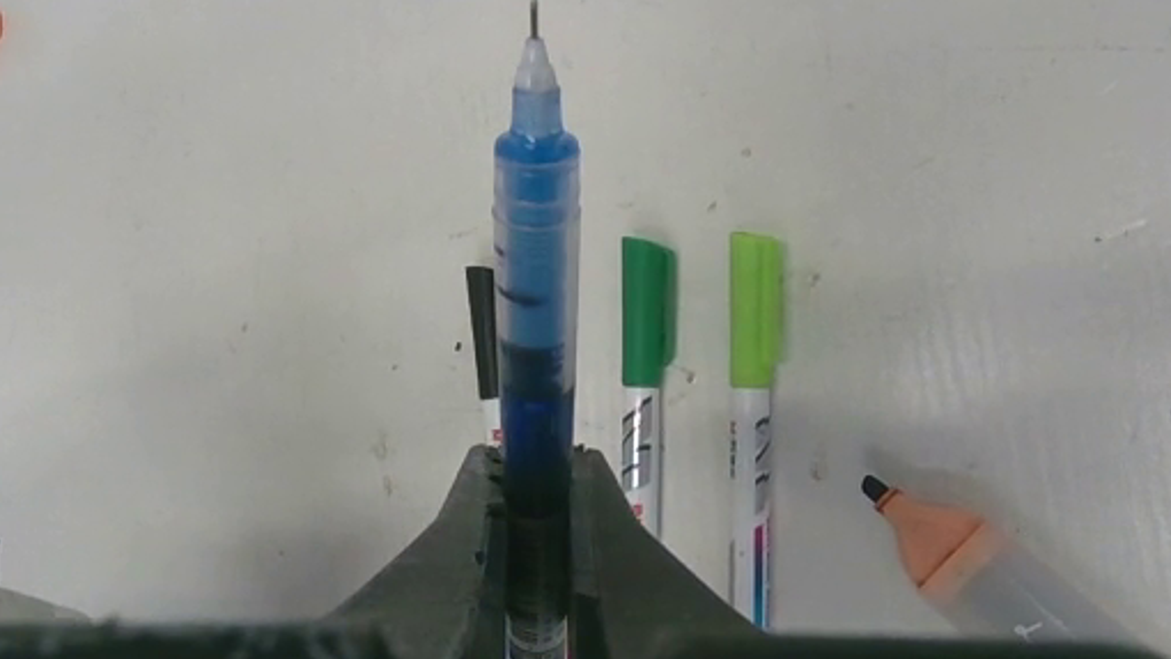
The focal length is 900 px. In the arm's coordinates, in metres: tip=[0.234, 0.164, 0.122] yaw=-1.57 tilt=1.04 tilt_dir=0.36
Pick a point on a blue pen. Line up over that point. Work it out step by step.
Blue pen: pixel (536, 187)
Where the gripper would land: (740, 455)
Offset right in the image ≈ 0.029 m (measured parallel to the ground, though from here the point appears left of the landing spot)
Offset up in the image ≈ 0.034 m
Image right, in the arm's axes = (cos(yaw), sin(yaw)) = (cos(-1.57), sin(-1.57)) = (0.001, -1.000)
Image up, in the arm's axes = (-sin(yaw), cos(yaw)) = (1.000, 0.001)
Move = offset right · image right + offset up · image up = 0.029 · (0.001, -1.000) + 0.034 · (1.000, 0.001) = (0.034, -0.029) m
Target = tip + move = (0.234, 0.164) + (0.034, -0.029) = (0.268, 0.135) m
Distance to move = √(0.034² + (-0.029)²) = 0.045 m
Already lined up (within 0.02 m)? 0.045 ≥ 0.02, so no
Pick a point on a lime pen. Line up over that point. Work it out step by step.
Lime pen: pixel (756, 297)
Where the gripper would land: (740, 455)
Offset right in the image ≈ 0.005 m
Offset up in the image ≈ 0.041 m
Image right, in the arm's axes = (cos(yaw), sin(yaw)) = (cos(-1.57), sin(-1.57)) = (0.001, -1.000)
Image up, in the arm's axes = (-sin(yaw), cos(yaw)) = (1.000, 0.001)
Move = offset right · image right + offset up · image up = 0.005 · (0.001, -1.000) + 0.041 · (1.000, 0.001) = (0.041, -0.005) m
Target = tip + move = (0.234, 0.164) + (0.041, -0.005) = (0.275, 0.159) m
Distance to move = √(0.041² + (-0.005)²) = 0.041 m
Already lined up (within 0.02 m)? 0.041 ≥ 0.02, so no
